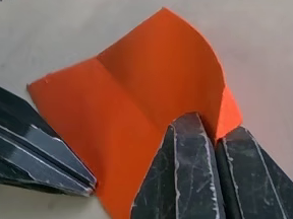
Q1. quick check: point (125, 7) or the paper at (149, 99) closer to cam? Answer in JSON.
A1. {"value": "paper at (149, 99)"}

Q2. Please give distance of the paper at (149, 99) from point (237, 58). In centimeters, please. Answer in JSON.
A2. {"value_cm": 4}

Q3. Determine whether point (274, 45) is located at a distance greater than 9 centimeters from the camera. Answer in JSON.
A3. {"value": true}

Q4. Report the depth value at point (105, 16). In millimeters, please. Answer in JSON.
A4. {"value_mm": 196}

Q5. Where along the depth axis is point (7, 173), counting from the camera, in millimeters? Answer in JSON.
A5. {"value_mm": 147}

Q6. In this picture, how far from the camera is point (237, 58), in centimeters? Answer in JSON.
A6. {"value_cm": 14}

